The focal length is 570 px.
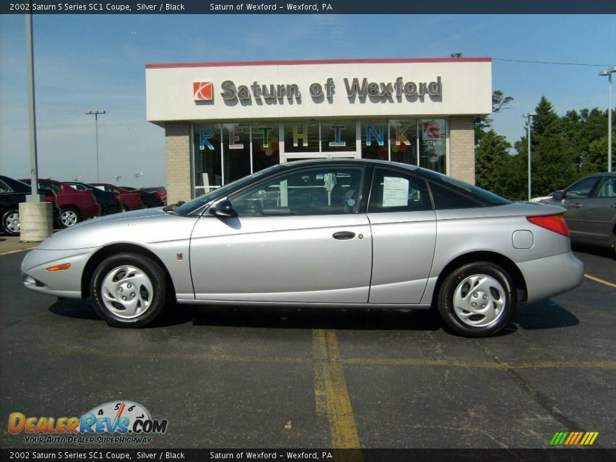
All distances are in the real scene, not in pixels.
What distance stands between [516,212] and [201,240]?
2.76m

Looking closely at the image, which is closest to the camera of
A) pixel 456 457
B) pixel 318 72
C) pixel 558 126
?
pixel 456 457

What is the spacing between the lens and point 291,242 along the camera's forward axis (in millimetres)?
4801

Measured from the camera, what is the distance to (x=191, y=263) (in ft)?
16.0

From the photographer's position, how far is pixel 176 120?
1620 cm

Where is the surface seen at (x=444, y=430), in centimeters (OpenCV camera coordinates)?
(77, 113, 322)

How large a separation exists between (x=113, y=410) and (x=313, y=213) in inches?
90.4

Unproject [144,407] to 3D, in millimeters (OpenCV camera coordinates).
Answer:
(-997, 1071, 3463)

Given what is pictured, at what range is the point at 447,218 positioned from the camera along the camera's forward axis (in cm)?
491

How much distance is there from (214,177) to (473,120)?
7.79 meters

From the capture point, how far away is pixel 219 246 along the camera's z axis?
4.84 meters

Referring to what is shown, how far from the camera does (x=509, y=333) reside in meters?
5.14

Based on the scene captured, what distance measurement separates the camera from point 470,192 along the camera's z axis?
16.9ft

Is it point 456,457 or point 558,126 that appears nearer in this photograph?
point 456,457

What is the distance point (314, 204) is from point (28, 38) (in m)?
10.4

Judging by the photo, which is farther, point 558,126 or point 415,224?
point 558,126

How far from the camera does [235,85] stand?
16031mm

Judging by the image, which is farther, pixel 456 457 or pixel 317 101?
pixel 317 101

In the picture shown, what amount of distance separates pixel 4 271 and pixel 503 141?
73574mm

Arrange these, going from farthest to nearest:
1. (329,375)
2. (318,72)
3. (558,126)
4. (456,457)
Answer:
(558,126)
(318,72)
(329,375)
(456,457)

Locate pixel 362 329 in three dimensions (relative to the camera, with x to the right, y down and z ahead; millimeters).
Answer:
(497, 903, 5223)

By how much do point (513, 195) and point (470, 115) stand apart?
45041 mm

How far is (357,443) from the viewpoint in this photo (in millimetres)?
3068
